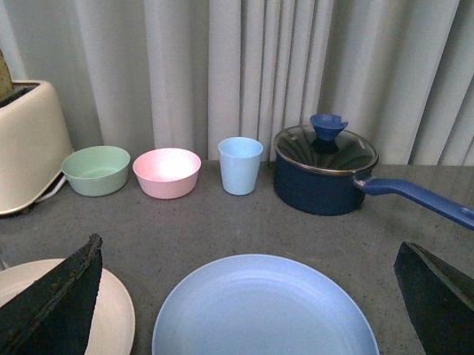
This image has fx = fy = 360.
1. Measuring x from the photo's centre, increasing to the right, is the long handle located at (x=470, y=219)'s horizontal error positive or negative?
positive
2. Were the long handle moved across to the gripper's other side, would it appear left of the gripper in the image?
yes
